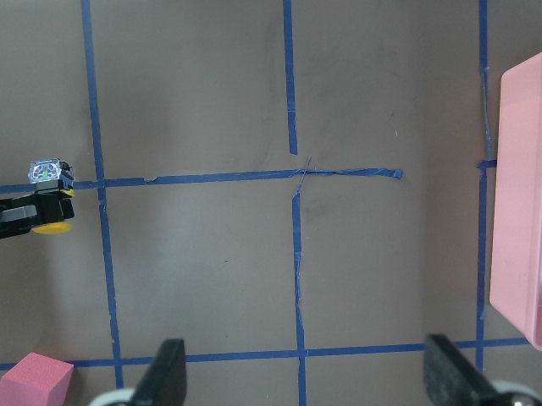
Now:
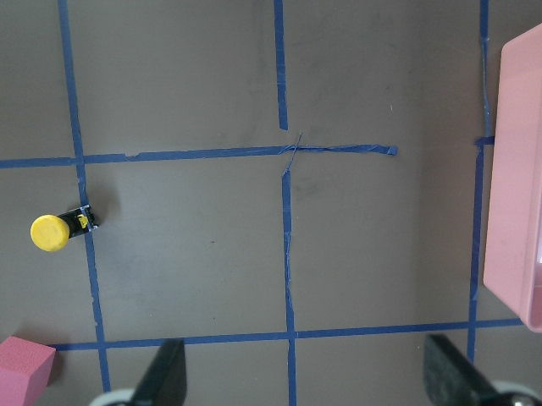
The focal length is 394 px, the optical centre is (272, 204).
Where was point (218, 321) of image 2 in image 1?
[231, 339]
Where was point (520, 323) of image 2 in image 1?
[526, 342]
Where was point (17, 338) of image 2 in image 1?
[37, 354]
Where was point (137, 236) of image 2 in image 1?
[154, 256]
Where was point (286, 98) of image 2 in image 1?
[296, 125]
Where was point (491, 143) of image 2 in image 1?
[493, 166]
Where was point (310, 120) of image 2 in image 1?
[319, 145]
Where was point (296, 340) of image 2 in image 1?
[306, 358]
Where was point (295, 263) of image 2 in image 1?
[305, 282]
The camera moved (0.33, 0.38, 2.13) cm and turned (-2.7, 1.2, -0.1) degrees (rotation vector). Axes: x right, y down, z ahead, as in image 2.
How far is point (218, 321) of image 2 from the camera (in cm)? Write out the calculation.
Same point in image 1: (231, 339)
Lens distortion: small
Corrected for the turn = (231, 339) rotated by (2.7, -1.2, 0.1) degrees = (223, 319)
Disparity in x = 223 - 218 = 5 px, too small to triangulate
Estimated depth ≈ 49.8 cm
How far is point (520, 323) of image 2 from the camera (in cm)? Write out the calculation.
Same point in image 1: (526, 342)
Lens distortion: small
Corrected for the turn = (526, 342) rotated by (2.7, -1.2, 0.1) degrees = (511, 320)
Disparity in x = 511 - 520 = -9 px, too small to triangulate
Estimated depth ≈ 50.9 cm
